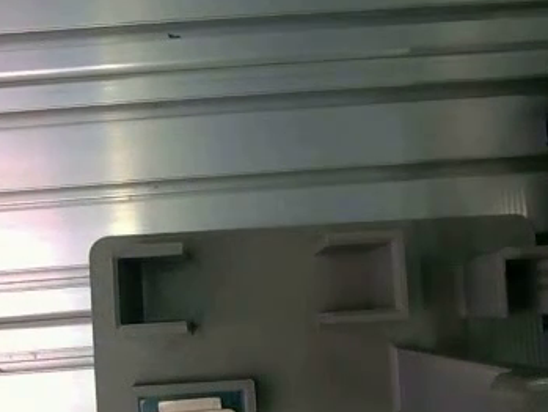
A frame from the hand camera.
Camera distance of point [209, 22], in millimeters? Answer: 322
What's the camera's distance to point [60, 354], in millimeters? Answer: 290
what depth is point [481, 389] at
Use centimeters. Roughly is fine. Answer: 19
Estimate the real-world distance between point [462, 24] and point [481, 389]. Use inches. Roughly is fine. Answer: 8
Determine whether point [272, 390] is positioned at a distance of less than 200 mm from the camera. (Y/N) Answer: N
